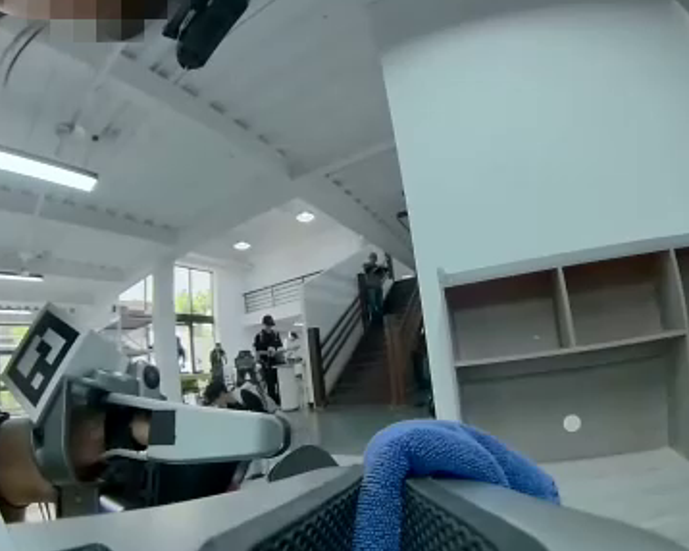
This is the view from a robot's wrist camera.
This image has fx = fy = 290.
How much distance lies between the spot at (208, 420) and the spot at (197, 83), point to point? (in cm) 227.5 cm.
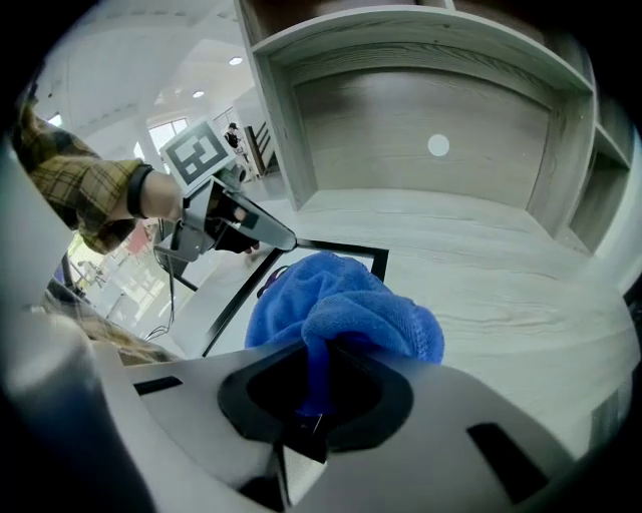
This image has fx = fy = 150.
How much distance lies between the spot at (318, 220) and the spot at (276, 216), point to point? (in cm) 11.3 cm.
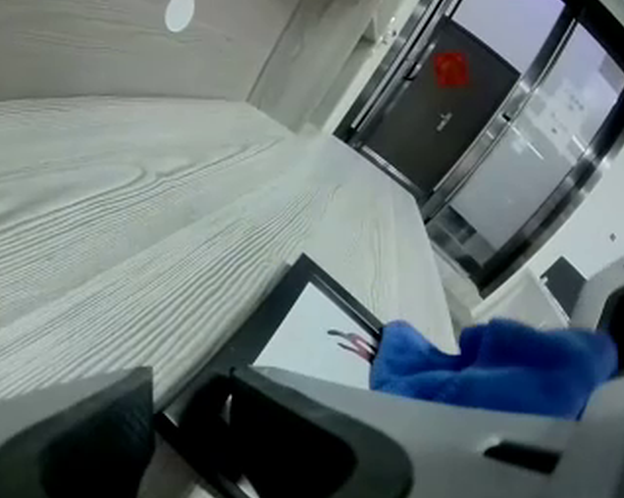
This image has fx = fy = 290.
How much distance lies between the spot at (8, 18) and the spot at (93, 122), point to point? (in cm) 10.9 cm.
